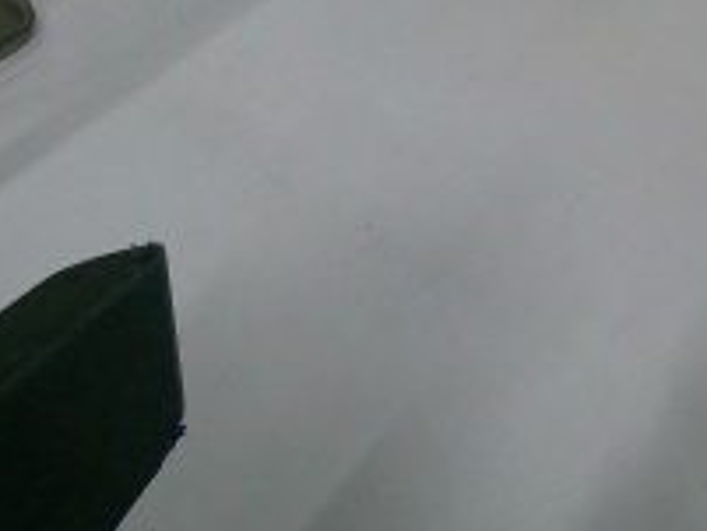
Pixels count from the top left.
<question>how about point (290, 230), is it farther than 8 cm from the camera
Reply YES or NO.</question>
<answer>YES</answer>
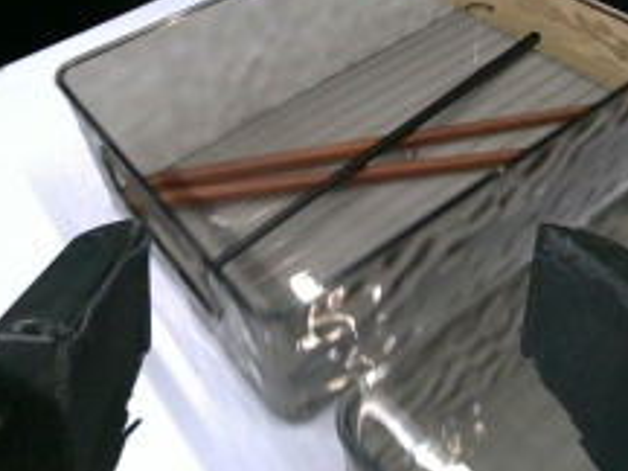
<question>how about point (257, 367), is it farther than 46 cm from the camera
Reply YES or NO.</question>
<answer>NO</answer>
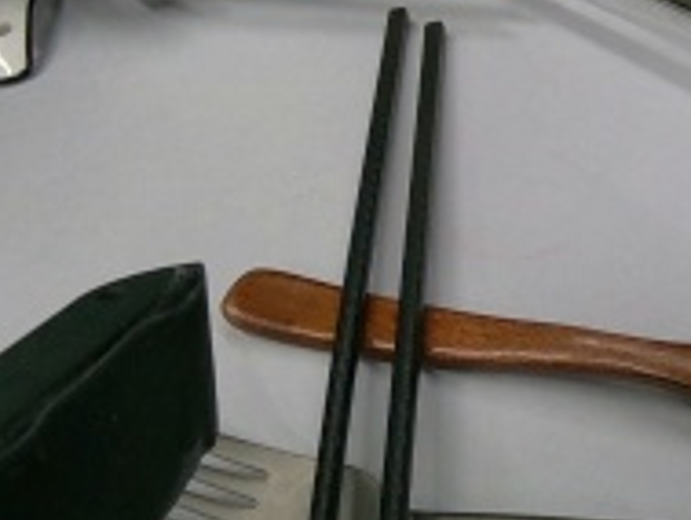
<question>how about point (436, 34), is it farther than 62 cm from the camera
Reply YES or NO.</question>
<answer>NO</answer>
